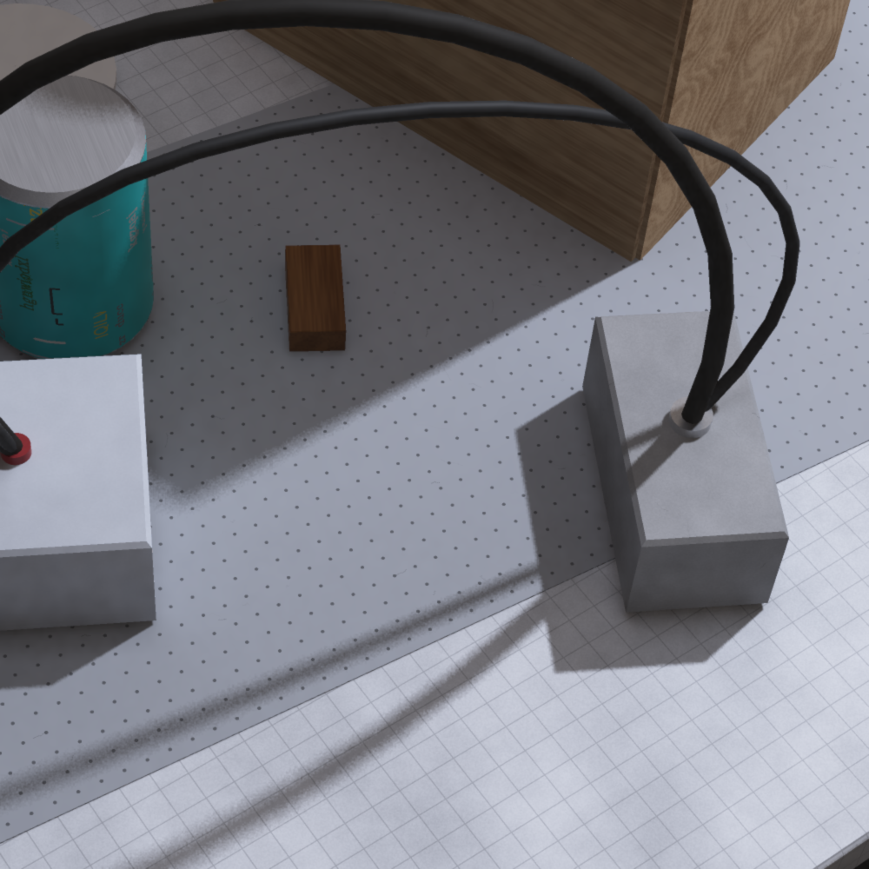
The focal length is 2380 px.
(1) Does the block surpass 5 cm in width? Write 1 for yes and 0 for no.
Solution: 0
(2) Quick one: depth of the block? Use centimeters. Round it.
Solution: 105
